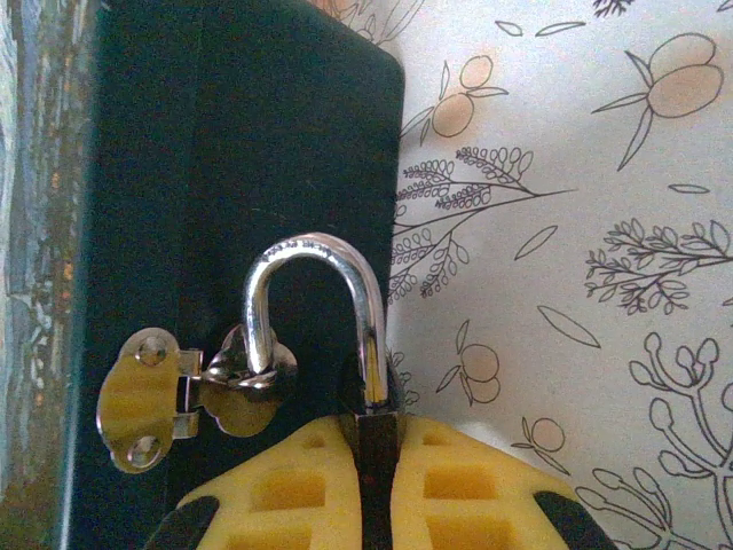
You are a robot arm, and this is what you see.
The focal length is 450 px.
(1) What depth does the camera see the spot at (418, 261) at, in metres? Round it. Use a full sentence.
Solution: The distance between the lens and the spot at (418, 261) is 0.12 metres.
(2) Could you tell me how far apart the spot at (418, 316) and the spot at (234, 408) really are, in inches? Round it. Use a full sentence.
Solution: A string stretched from the spot at (418, 316) to the spot at (234, 408) would measure 2 inches.
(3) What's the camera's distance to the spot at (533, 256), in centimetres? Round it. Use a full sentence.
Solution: The spot at (533, 256) has a depth from the camera of 10 centimetres.
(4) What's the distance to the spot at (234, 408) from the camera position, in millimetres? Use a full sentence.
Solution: The estimated depth of the spot at (234, 408) from the camera is 92 millimetres.
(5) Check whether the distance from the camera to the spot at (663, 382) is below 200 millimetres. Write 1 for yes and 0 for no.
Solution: 1
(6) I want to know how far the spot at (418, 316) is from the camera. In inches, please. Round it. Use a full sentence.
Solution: The spot at (418, 316) appears at a camera distance of 4 inches.
